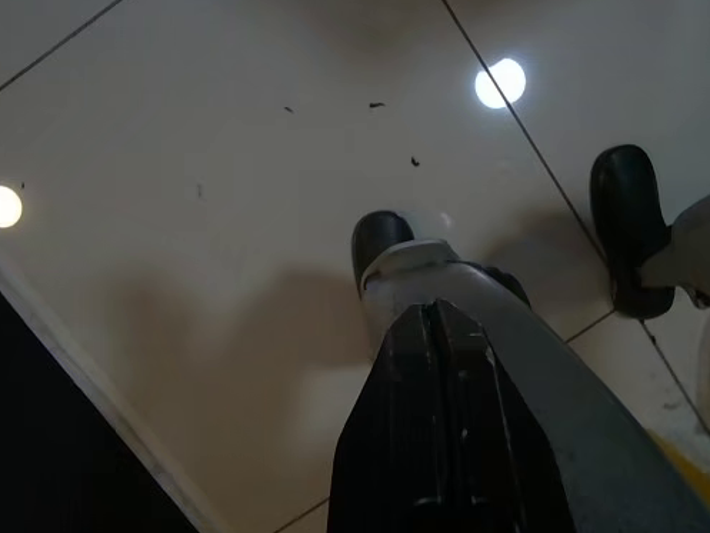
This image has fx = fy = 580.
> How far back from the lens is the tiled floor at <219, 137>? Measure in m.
0.625 m
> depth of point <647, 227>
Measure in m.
0.573 m
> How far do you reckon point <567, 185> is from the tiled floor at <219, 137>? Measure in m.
0.373 m
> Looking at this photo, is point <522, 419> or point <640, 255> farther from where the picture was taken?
point <640, 255>
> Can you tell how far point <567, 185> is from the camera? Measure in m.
0.617 m
